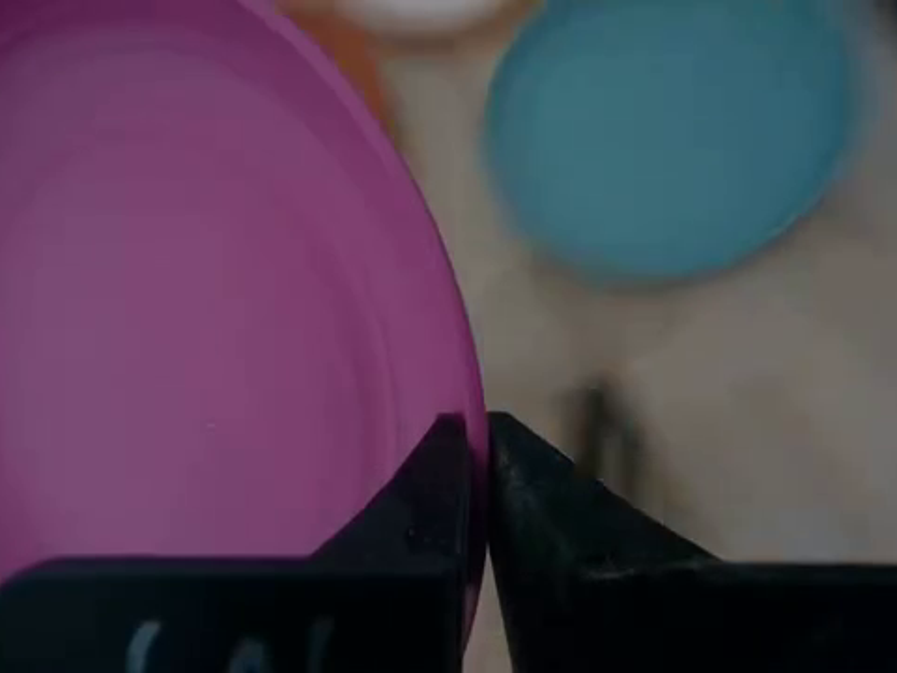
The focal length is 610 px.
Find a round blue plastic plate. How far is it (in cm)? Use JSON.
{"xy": [671, 109], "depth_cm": 32.9}
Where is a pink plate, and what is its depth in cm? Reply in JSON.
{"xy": [152, 352], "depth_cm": 14.7}
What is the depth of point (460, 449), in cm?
8.8
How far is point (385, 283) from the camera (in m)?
0.122
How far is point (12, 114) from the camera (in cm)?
14.7
